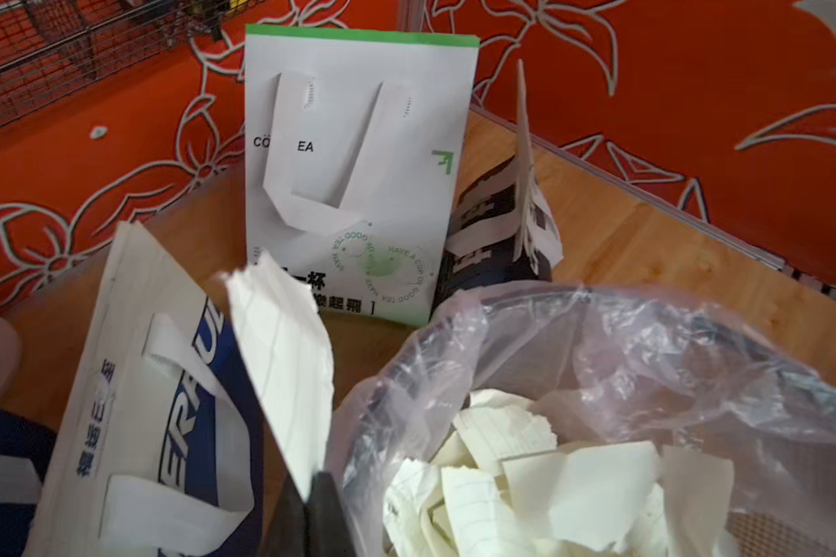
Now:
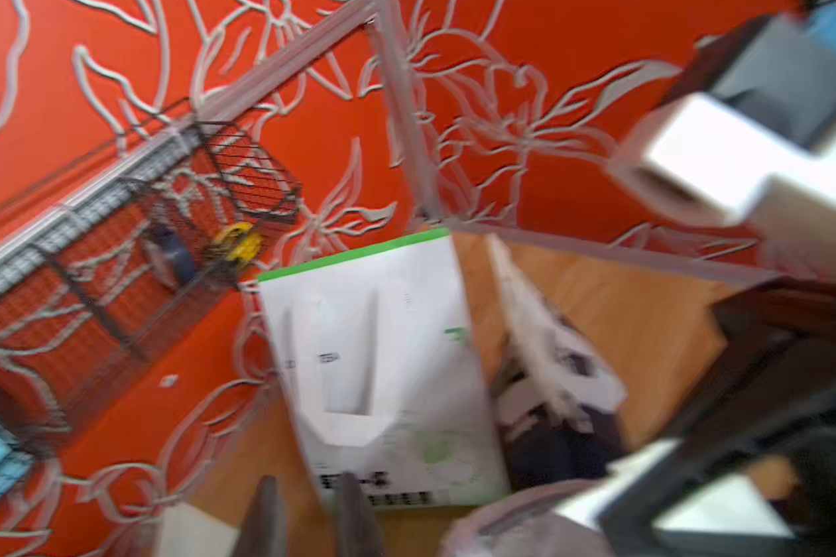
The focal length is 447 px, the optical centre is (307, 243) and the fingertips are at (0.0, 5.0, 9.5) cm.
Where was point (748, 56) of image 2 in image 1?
out of view
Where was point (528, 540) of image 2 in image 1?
[520, 318]
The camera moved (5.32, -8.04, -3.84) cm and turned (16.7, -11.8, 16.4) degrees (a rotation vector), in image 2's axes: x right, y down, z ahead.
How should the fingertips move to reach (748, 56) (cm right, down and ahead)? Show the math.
Same point in image 1: out of view, so can't triangulate
Estimated depth ≈ 11.5 cm
Right of the camera ≈ 11.4 cm
Down from the camera ≈ -4.5 cm
Offset = (right, down, depth) - fingertips = (11.4, -4.5, 11.5) - (0.0, 5.0, 9.5) = (11.4, -9.5, 2.0) cm
Is that point where the fingertips would close? no
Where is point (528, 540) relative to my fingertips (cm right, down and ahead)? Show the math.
Same point in image 1: (520, 318)
Lens distortion: small
Corrected for the turn = (520, 318) rotated by (-16.7, 11.8, -16.4) degrees = (709, 387)
Shift in x = 709 - 528 = 181 px
Pixels from centre = 709 - 307 = 402 px
Depth = (focal length × move right - pixels from centre × move ahead) / shift = (447 × 5.32 - 402 × (-3.84)) / 181 = (2378.04 - (-1543.68)) / 181 = 3921.72 / 181 = 21.7 cm
Right of the camera ≈ 10.7 cm
Down from the camera ≈ 13.5 cm
Offset = (right, down, depth) - fingertips = (10.7, 13.5, 21.7) - (0.0, 5.0, 9.5) = (10.7, 8.5, 12.2) cm
Is that point where the fingertips would close? no
